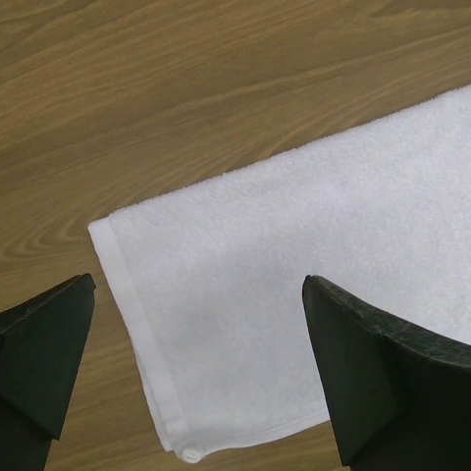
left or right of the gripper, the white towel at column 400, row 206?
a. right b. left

a.

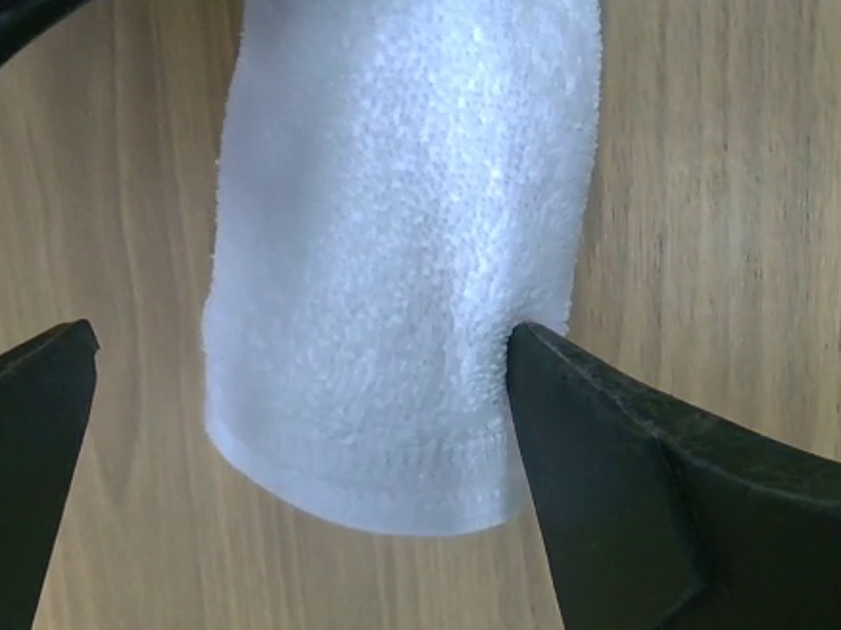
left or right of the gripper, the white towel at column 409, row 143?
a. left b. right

b.

